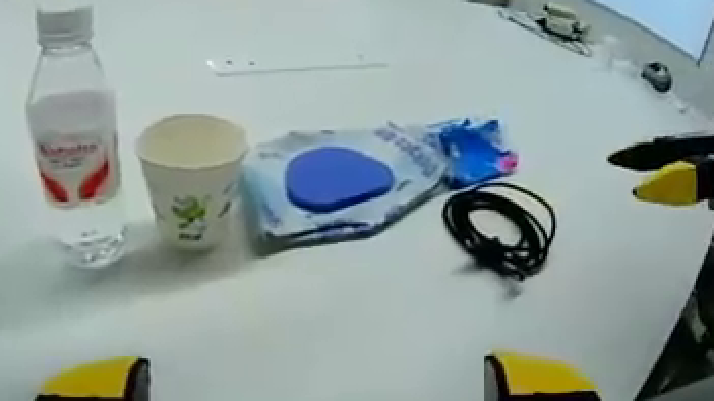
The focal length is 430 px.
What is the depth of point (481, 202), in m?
0.410
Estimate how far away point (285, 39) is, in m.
0.710
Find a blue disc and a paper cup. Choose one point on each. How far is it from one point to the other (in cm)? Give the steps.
Blue disc: at (330, 178), depth ≈ 38.6 cm
Paper cup: at (190, 188), depth ≈ 26.0 cm
Offset in the image plane ≈ 9.1 cm
Depth offset = 38.6 - 26.0 = 12.6 cm
Straight-line distance = sqrt(offset in the image plane^2 + depth offset^2) = sqrt(9.1^2 + 12.6^2) = 15.5 cm
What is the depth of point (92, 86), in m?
0.205
